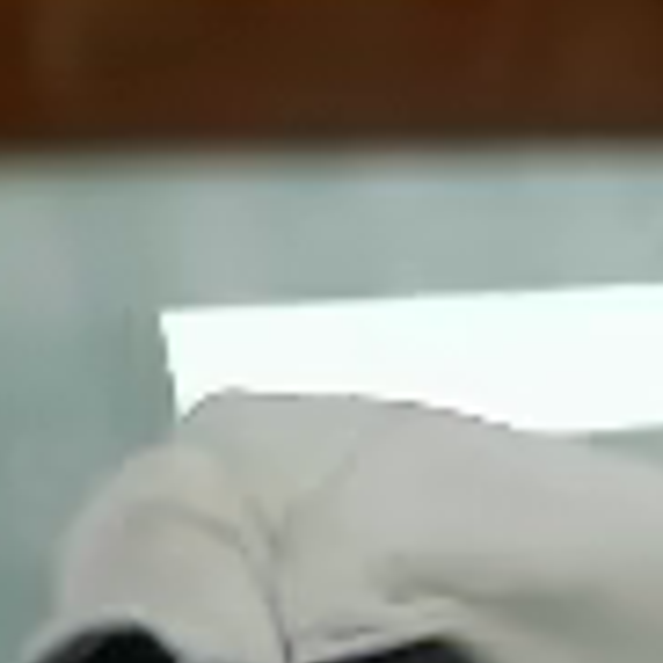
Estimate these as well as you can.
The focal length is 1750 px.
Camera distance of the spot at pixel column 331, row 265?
Somewhere near 25.2 in.
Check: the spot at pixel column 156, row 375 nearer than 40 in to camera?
Yes
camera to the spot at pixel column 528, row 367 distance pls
25.3 in.
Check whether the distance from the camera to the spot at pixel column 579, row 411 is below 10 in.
No
